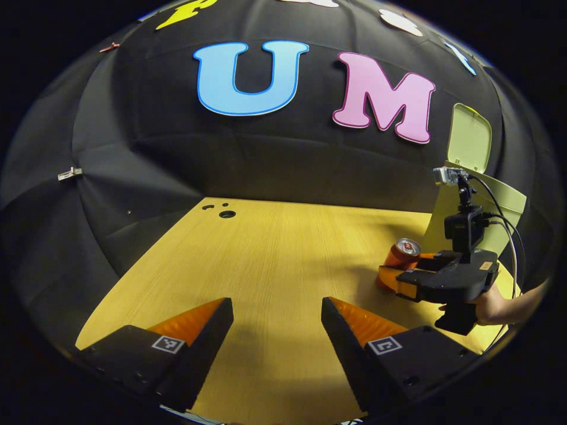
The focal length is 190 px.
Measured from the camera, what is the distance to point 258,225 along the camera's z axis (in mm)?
534

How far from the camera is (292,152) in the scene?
0.544m

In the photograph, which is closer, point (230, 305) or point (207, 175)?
point (230, 305)

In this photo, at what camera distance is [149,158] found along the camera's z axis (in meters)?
0.512

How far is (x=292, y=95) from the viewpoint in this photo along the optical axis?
1.396 ft

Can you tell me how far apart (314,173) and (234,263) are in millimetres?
395

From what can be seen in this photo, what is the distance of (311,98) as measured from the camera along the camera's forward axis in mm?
434

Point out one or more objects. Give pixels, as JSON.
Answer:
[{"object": "bin", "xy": [504, 200]}]

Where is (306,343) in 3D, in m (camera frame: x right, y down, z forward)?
(0.037, 0.218, 0.215)

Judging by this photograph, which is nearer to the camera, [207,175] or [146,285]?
[146,285]

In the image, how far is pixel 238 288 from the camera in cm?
31.4

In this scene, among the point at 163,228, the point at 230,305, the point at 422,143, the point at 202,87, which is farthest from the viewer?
the point at 163,228

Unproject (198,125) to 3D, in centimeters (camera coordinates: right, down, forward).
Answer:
(-25.2, -30.1, 47.1)

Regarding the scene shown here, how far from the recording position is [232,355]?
184 mm

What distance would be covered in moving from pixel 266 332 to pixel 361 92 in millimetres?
672

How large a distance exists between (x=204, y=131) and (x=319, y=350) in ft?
2.130

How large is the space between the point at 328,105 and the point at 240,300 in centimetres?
57.4

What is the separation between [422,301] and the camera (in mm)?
272
